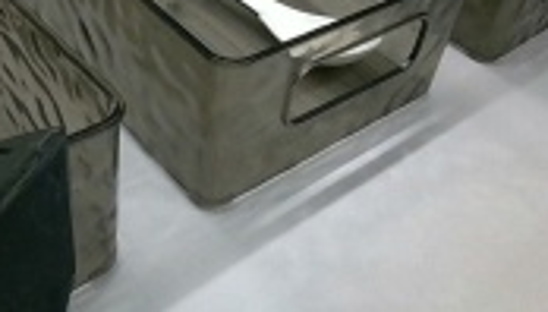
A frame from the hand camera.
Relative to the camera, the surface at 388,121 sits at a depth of 33.8 centimetres.
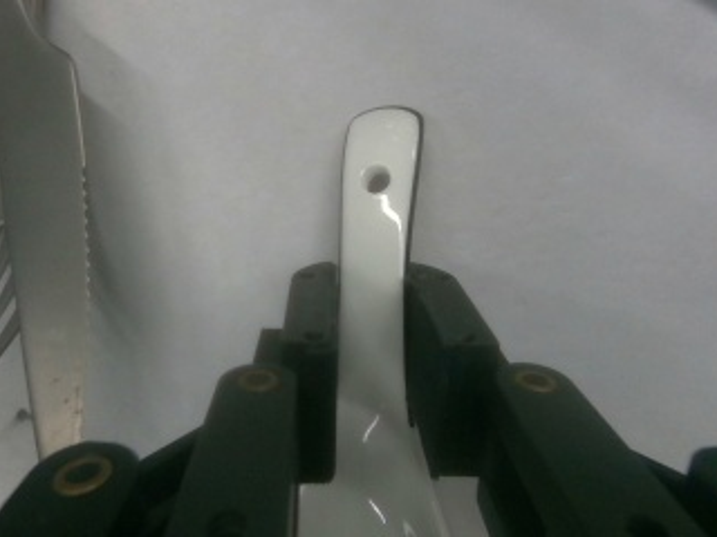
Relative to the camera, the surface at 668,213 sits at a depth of 11.7 centimetres.
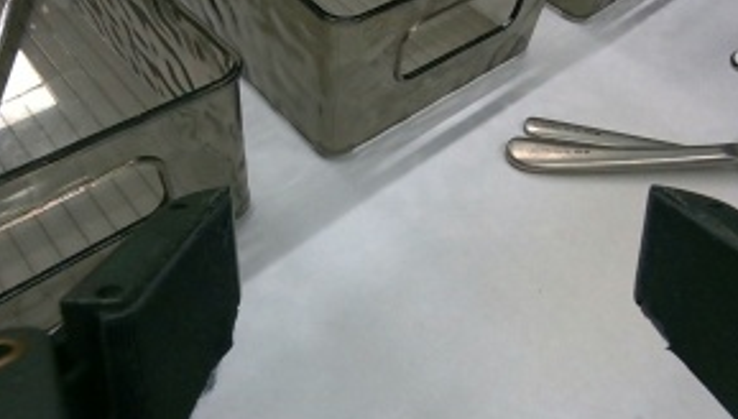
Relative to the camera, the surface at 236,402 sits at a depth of 18.9 centimetres.
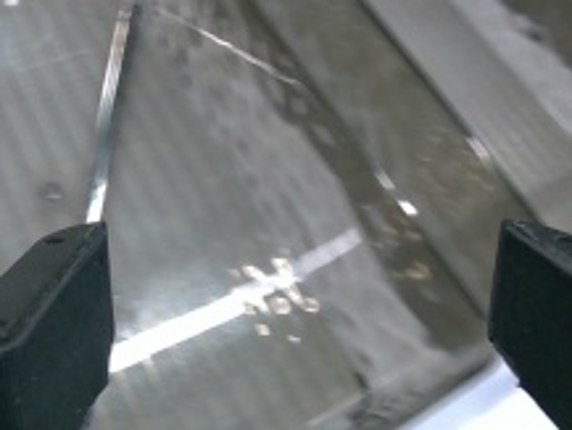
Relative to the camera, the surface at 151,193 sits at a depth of 23.0 centimetres.
